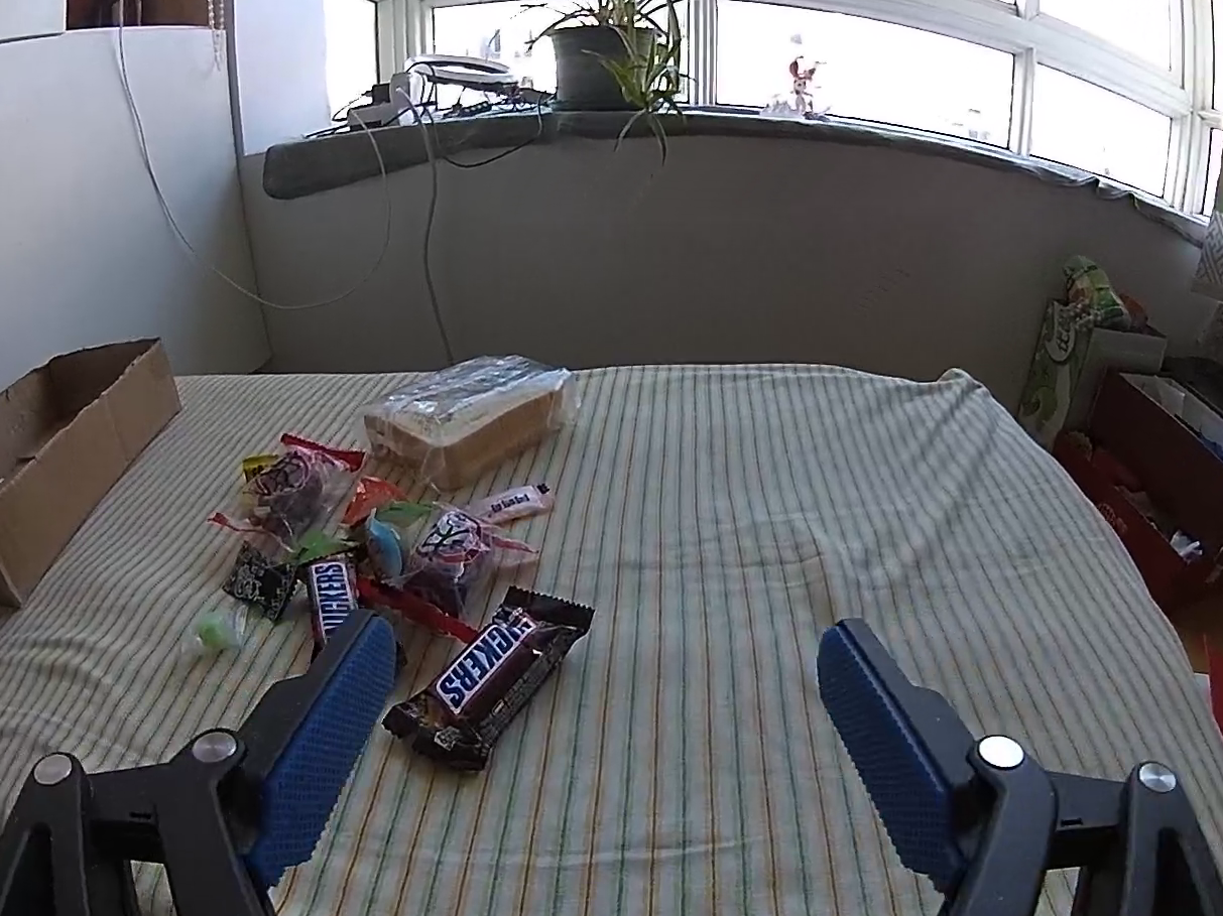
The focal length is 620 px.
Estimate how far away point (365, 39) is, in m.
1.122
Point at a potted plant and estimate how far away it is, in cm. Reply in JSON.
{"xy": [607, 47], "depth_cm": 64.1}
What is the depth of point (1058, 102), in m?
1.148
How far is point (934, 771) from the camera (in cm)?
6.3
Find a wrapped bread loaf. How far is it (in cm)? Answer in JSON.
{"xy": [466, 418], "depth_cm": 33.3}
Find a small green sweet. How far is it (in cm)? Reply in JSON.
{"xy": [214, 631], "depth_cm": 22.4}
